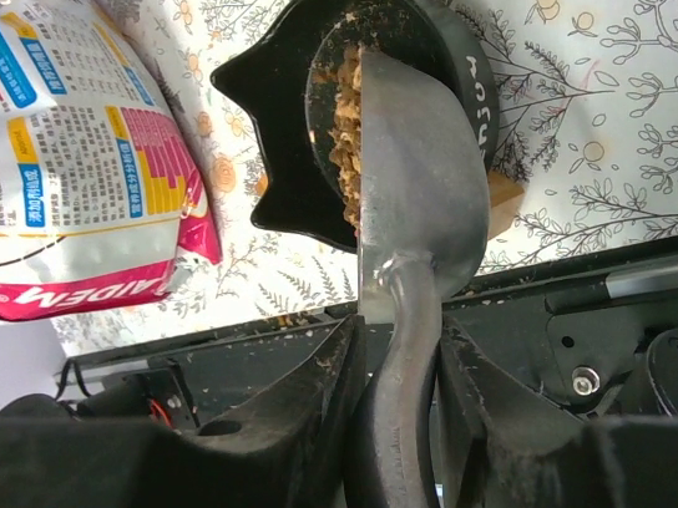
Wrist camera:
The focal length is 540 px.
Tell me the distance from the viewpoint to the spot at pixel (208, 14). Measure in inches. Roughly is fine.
Looking through the camera, the spot at pixel (208, 14) is about 15 inches away.
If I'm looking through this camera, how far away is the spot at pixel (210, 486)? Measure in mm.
In camera coordinates, the spot at pixel (210, 486) has a depth of 45 millimeters.
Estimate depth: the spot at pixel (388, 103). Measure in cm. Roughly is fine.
In this image, the depth of the spot at pixel (388, 103) is roughly 15 centimeters.
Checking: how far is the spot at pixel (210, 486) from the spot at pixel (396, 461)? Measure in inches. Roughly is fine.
The real-world distance between the spot at pixel (210, 486) and the spot at pixel (396, 461) is approximately 2 inches.
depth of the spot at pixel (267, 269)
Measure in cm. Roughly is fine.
From the viewpoint of this photo, the spot at pixel (267, 269) is 42 centimeters away.
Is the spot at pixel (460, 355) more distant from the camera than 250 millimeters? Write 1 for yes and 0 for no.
0
